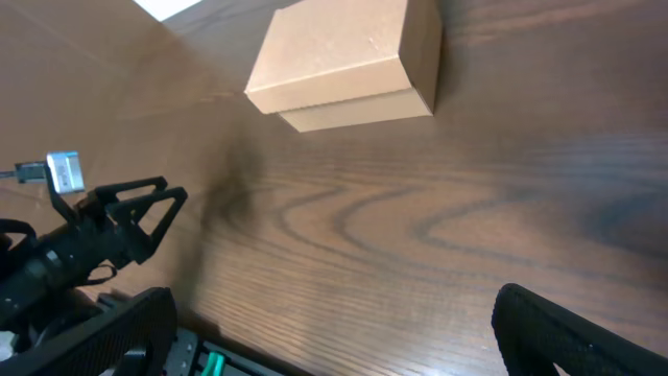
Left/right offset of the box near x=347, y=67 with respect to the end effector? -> Right by 1.4 cm.
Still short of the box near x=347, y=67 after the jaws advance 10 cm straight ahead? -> Yes.
